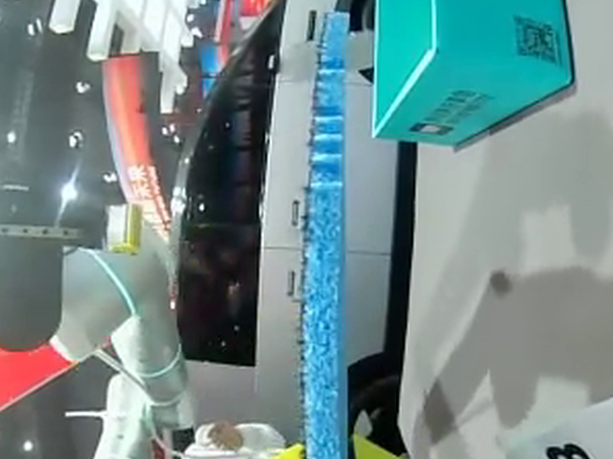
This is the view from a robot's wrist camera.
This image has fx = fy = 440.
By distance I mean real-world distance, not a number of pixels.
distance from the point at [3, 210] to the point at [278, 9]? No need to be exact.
2775 mm
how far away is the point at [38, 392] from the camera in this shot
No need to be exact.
4874 mm
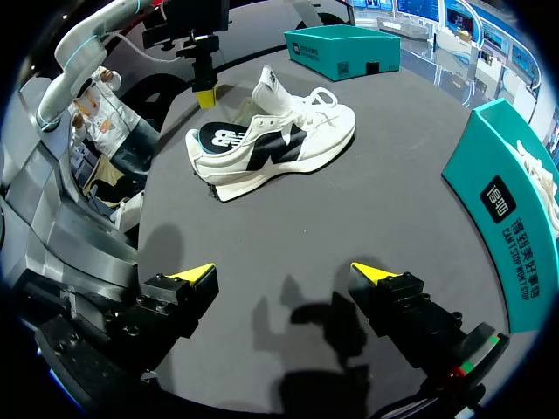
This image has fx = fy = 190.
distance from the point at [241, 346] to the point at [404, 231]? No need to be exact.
270 mm
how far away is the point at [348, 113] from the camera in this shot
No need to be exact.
278 mm
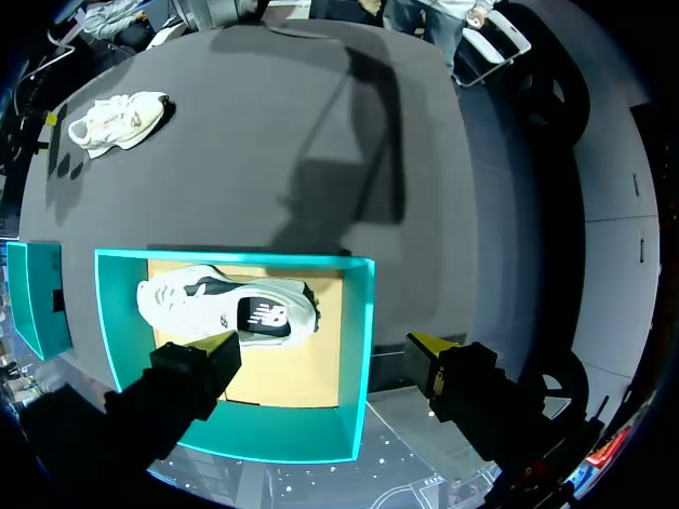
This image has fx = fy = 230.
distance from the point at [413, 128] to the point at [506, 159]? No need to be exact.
1556 mm
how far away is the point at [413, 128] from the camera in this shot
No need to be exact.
391 mm
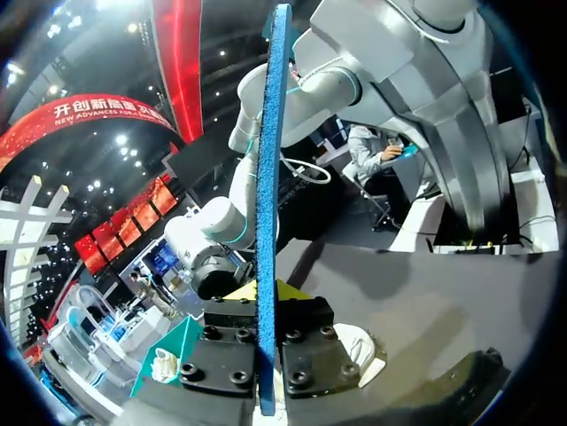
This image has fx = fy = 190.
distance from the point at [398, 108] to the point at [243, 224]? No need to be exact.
526 mm
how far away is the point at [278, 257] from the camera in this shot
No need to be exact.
975 mm
